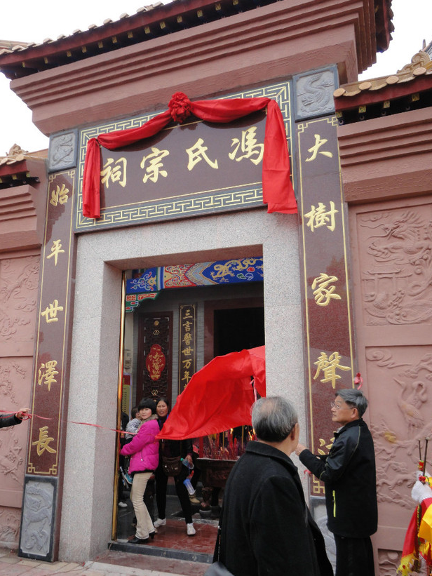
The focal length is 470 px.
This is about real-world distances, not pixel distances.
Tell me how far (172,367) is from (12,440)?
3870mm

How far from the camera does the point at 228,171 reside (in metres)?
4.55

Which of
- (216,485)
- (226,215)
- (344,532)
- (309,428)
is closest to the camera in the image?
(344,532)

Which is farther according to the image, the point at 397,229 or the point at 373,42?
the point at 373,42

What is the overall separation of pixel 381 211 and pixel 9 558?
4.70m

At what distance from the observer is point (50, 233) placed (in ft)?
16.8

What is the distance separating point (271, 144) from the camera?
4309 mm

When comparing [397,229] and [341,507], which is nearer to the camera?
[341,507]

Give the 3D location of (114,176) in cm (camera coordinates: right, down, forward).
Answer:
(-108, -118, 505)

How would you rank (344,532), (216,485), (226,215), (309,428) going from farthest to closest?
(216,485), (226,215), (309,428), (344,532)

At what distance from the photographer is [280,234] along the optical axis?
14.1 ft

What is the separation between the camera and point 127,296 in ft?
27.3

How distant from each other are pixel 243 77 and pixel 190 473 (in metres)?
4.33

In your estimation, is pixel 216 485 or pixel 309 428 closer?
pixel 309 428

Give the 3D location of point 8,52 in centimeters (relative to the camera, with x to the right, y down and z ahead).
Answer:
(-228, -257, 523)

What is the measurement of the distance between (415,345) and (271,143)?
212cm

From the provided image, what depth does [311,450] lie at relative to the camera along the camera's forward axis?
371cm

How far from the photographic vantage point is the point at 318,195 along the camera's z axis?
4.14m

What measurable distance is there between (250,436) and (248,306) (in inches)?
107

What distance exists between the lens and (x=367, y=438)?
8.99ft

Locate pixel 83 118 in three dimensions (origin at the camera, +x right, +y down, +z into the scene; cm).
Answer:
(-148, -188, 531)

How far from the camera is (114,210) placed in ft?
16.3

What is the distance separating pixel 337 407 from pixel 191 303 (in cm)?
602
